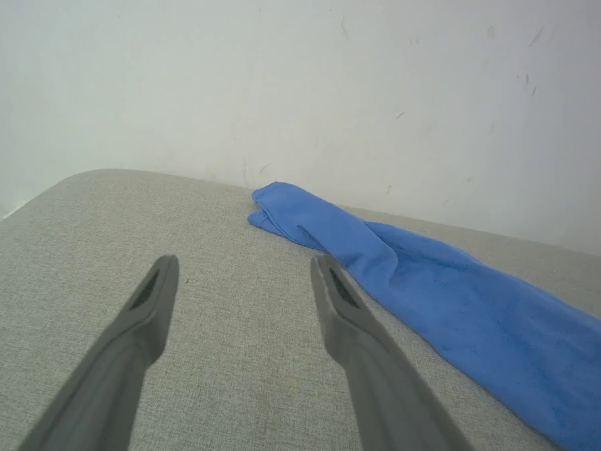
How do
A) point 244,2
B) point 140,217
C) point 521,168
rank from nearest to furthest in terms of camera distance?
point 140,217
point 244,2
point 521,168

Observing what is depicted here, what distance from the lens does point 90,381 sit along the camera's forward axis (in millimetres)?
57

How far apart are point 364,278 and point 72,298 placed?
0.875 feet

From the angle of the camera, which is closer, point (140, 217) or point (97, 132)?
point (140, 217)

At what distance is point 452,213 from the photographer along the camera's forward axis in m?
0.64

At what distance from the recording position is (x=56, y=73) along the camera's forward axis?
0.53 meters

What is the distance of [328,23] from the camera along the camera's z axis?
0.49 m

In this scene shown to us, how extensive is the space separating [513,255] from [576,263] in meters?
0.10

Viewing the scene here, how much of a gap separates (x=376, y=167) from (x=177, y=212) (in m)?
0.36

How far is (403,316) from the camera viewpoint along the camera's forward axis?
0.30 meters

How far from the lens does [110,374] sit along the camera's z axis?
0.199ft

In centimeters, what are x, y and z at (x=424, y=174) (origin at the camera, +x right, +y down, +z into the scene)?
(21.5, -8.8, 60.6)

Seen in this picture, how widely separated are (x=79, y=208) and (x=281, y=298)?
28.6 centimetres

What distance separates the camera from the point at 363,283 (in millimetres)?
322

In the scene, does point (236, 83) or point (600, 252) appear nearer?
point (236, 83)

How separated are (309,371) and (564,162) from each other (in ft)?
1.93

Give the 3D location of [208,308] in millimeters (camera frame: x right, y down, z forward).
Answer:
(-79, 72, 270)

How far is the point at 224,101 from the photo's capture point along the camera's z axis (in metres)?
0.55

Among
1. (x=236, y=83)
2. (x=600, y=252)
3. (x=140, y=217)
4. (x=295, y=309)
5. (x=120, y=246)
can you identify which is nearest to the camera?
(x=295, y=309)

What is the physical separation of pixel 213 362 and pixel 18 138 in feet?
2.24

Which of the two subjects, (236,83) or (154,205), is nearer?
(154,205)

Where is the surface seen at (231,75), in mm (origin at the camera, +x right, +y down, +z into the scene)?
(-112, -242, 526)

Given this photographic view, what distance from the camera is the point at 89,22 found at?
486 mm
